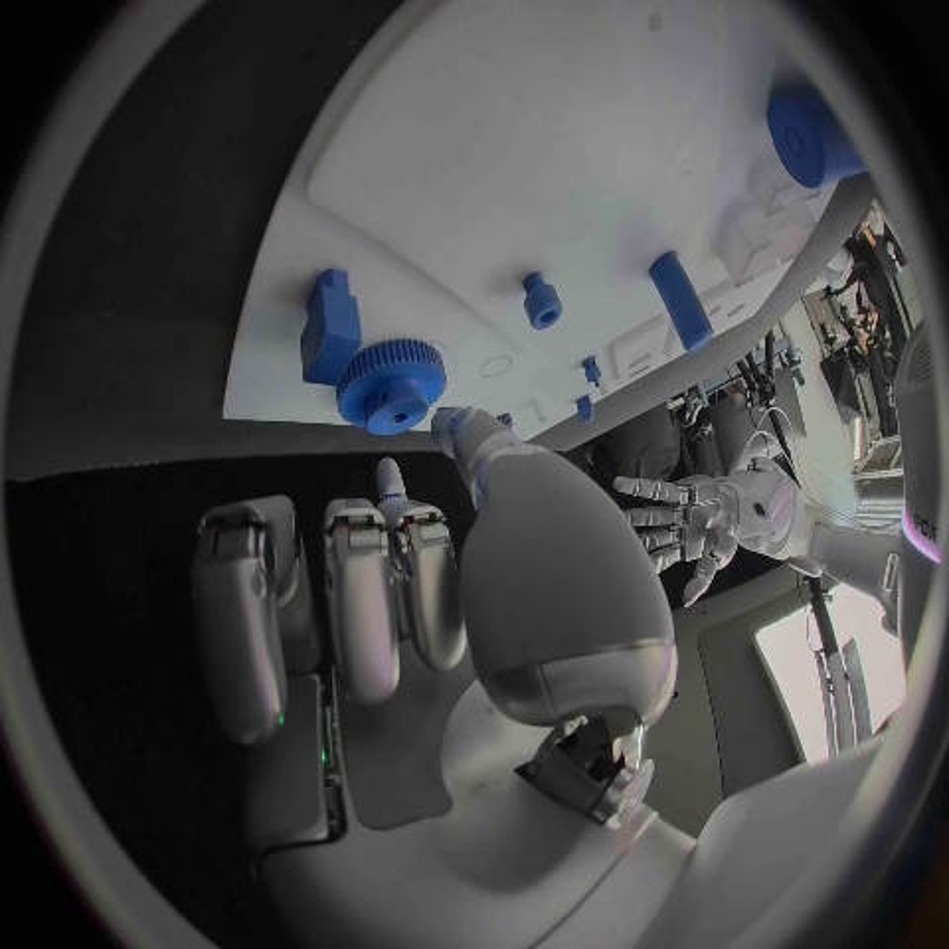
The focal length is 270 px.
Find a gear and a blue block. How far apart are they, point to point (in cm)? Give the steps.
Gear: at (390, 386), depth ≈ 12.1 cm
Blue block: at (331, 323), depth ≈ 6.4 cm
Gap in the image plane ≈ 0.2 cm
Depth gap = 12.1 - 6.4 = 5.7 cm
Total distance = sqrt(gap in the image plane^2 + depth gap^2) = sqrt(0.2^2 + 5.7^2) = 5.7 cm
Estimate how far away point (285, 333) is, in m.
0.082
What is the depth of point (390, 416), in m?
0.135
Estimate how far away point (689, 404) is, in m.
1.271
